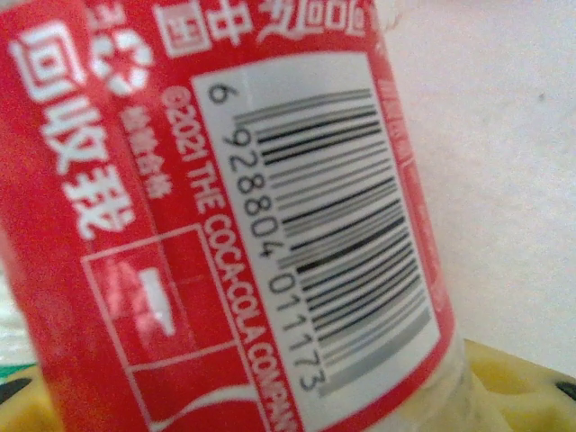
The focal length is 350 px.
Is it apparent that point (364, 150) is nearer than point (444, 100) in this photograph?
Yes

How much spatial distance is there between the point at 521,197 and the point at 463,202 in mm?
15

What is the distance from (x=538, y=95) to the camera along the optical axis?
0.301ft

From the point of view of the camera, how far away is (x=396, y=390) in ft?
0.197

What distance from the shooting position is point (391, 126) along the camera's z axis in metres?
0.067

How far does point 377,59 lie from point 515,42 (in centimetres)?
5.1

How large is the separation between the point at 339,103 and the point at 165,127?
0.093ft

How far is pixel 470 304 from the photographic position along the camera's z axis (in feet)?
0.334

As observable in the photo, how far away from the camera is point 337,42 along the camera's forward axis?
5.9cm

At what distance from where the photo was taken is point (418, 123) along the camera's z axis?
9.7cm

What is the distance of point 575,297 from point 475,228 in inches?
1.31

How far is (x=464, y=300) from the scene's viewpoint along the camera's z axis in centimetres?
10.2

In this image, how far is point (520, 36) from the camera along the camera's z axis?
91 millimetres

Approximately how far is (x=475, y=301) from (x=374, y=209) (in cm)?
6.2

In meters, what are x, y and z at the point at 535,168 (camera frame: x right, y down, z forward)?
(0.067, -0.013, 0.094)

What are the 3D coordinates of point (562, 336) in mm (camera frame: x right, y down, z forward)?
(78, 34, 99)

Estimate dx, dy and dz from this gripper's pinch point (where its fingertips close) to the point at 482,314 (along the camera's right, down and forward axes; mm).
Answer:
(56, -5, 8)

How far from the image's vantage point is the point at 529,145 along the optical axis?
94 millimetres

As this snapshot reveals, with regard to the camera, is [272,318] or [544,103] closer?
[272,318]

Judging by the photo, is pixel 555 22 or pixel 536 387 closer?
pixel 536 387

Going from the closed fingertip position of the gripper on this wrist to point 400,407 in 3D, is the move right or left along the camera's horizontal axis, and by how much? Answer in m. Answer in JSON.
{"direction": "right", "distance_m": 0.018}

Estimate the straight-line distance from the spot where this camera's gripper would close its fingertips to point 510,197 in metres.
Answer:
0.072

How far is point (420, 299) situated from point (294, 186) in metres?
0.034

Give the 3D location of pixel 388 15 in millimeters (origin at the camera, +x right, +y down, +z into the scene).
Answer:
(28, -54, 95)
